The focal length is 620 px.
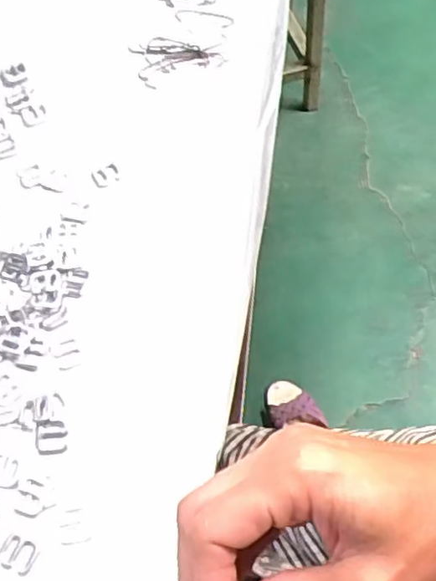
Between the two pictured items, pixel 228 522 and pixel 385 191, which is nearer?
pixel 228 522

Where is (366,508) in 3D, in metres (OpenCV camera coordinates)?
(0.049, 0.072, 0.199)

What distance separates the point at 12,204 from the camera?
397 mm

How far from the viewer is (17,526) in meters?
0.30

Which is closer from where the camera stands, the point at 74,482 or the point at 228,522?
the point at 228,522

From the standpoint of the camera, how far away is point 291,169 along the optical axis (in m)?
1.45

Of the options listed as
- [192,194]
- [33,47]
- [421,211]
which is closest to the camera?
[192,194]

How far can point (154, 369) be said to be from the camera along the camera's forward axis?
1.145 feet

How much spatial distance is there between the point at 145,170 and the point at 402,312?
0.94 m

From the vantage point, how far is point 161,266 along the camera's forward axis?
38.1 centimetres

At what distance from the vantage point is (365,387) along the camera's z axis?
1.16 m

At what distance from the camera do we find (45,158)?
0.41 meters

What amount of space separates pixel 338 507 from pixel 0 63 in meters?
0.40

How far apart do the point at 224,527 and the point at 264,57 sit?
15.17 inches

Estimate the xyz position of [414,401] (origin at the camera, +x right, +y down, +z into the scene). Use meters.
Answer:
(0.373, 0.211, 1.146)

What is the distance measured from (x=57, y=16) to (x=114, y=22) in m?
0.04

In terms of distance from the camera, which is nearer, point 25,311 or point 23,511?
point 23,511

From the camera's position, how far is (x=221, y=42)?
46.1cm

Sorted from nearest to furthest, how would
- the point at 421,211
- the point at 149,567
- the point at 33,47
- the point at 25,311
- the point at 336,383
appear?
the point at 149,567 → the point at 25,311 → the point at 33,47 → the point at 336,383 → the point at 421,211

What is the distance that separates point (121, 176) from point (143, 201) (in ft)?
0.07

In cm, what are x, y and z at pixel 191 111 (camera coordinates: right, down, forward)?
(-1.9, -12.5, 43.9)

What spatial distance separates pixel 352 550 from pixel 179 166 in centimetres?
28.6

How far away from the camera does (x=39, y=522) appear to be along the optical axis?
0.987ft
